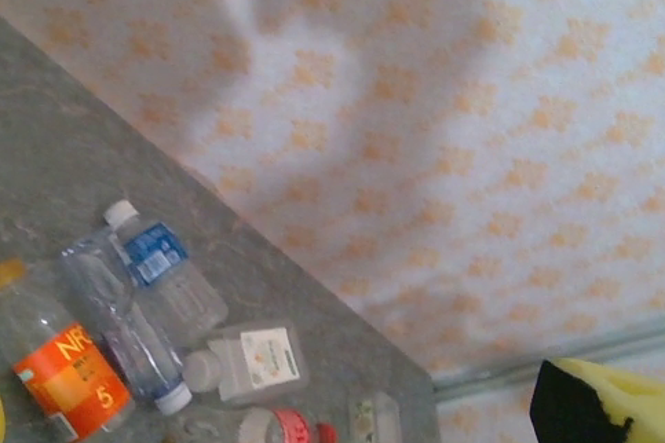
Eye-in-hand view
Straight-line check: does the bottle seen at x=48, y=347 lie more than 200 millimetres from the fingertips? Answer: Yes.
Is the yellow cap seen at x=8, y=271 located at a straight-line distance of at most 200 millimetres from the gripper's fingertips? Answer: No.
